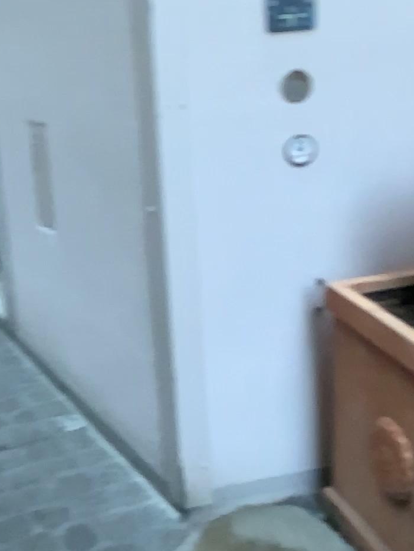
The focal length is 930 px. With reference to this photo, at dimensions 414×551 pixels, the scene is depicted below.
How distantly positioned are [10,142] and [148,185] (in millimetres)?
957

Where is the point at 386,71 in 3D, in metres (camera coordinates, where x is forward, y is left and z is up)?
(2.06, -0.39, 0.45)

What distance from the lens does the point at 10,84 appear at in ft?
9.18

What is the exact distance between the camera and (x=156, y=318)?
211 cm

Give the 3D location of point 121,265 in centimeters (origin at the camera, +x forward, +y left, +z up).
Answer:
(223, 20, 2)

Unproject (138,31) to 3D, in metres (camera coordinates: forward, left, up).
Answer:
(1.95, 0.14, 0.51)

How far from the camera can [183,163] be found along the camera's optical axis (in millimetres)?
1946

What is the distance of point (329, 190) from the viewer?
2.08 meters

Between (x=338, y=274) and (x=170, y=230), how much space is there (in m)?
0.42

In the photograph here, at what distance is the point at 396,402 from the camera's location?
182 cm

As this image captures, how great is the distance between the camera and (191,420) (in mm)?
2105

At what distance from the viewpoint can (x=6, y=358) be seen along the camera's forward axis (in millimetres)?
3141

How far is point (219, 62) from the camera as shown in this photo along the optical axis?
1.92 metres

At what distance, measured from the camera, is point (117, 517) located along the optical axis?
2.19 metres
